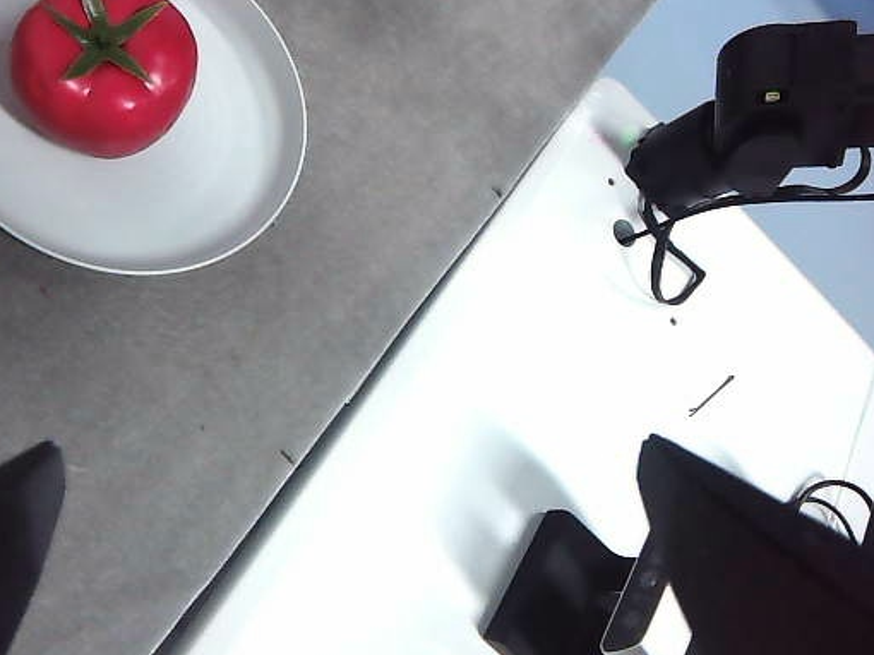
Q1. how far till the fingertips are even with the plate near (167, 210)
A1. Estimated 27.3cm.

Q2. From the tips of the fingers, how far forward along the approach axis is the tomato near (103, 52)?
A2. 24.9cm or so.

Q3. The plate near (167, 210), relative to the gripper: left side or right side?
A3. The answer is left.

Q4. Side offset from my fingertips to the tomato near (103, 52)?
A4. Roughly 11.0cm left for the tomato near (103, 52).

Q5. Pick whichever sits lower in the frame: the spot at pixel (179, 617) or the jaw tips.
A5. The spot at pixel (179, 617) is lower in the frame.

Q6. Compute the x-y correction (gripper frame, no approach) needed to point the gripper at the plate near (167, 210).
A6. It's 9.5cm left and 3.7cm down.

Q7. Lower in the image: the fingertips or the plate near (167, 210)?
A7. The fingertips are lower in the image.

